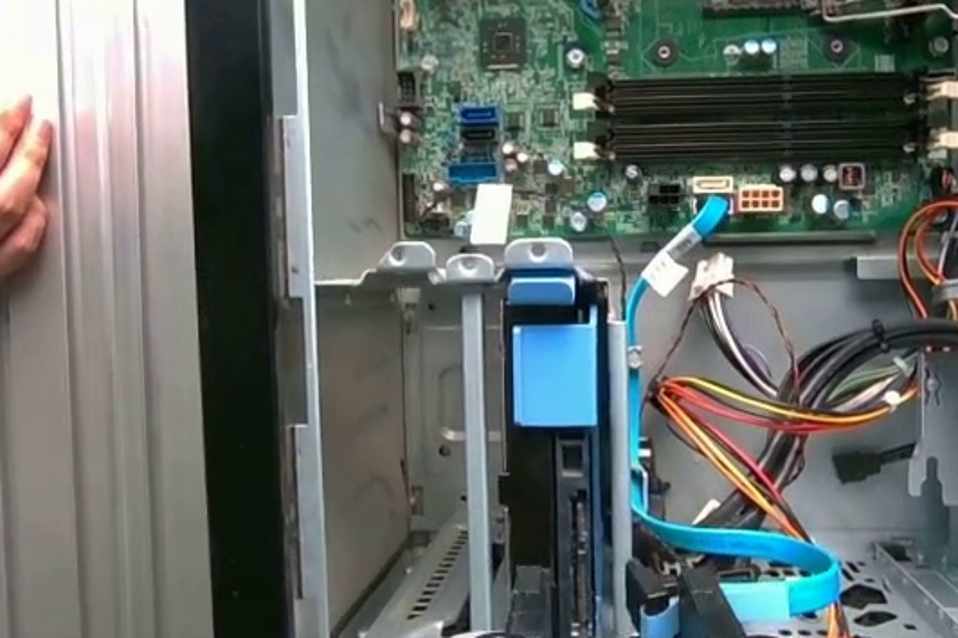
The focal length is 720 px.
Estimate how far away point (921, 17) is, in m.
0.300
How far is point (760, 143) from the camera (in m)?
0.305
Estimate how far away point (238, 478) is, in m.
0.170
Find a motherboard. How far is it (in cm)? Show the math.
Pixel: (623, 51)
Edge pixels: (398, 59), (953, 59)
Apparent size = 953 - 398 = 555 px
Actual size ≈ 24.2 cm
Depth = focal length * actual size / apparent size = 720 * 24.2 / 555 = 31.4 cm
